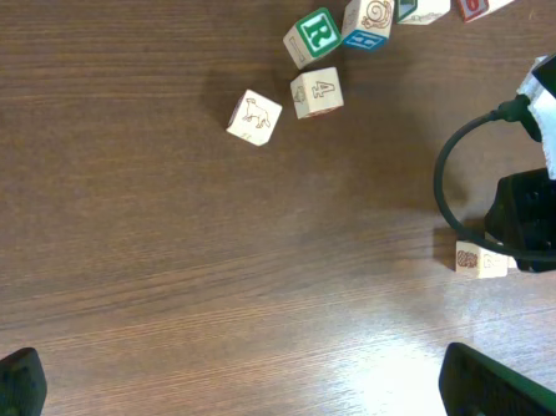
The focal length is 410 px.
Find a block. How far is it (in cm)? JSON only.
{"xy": [257, 112], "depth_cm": 30.3}
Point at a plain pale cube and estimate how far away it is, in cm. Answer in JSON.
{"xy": [481, 263], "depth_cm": 35.4}
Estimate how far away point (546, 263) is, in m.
0.256
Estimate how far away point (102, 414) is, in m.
0.323
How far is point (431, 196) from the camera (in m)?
0.373
